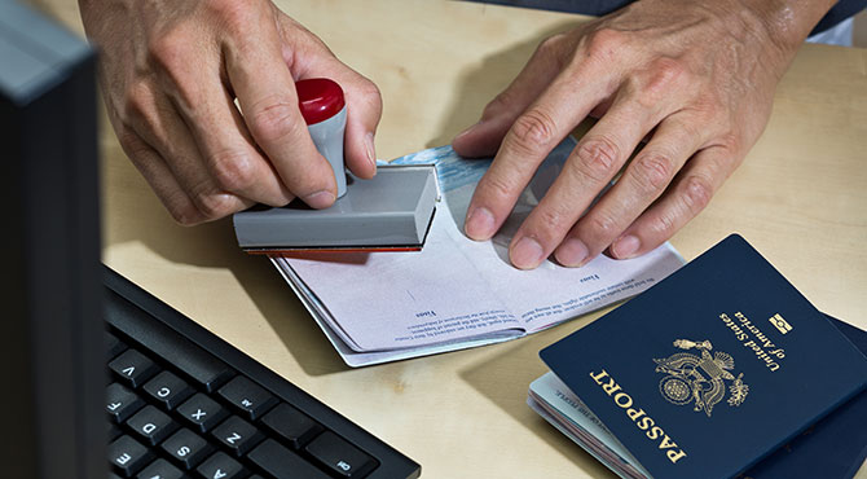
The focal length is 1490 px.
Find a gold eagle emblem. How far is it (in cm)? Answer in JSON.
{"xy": [700, 377], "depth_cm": 58.4}
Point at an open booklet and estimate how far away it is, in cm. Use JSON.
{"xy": [458, 277], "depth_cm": 65.9}
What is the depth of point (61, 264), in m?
0.352
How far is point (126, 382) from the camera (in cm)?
56.5
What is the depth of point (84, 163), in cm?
34.7
